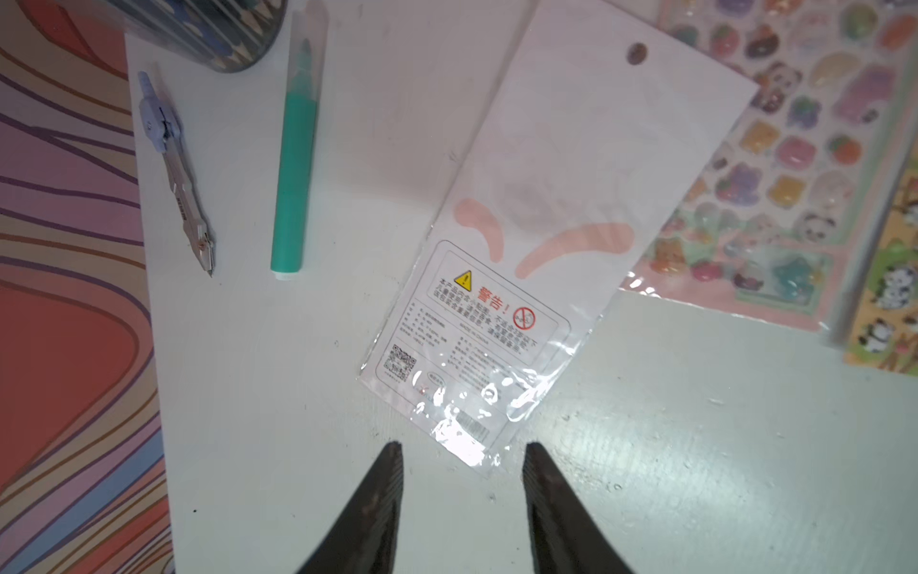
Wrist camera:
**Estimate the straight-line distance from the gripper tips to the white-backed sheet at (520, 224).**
Around 0.110 metres to the white-backed sheet.

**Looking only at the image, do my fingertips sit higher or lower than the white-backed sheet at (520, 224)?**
The fingertips are lower in the image.

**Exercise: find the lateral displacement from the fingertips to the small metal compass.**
0.186 metres to the left, approximately.

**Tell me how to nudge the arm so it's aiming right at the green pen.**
That's 0.094 metres to the left and 0.062 metres up.

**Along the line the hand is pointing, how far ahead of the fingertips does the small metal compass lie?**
0.156 metres forward.

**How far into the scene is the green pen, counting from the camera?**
Depth: 0.181 metres.

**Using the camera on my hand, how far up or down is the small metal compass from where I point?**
Approximately 0.058 metres up.

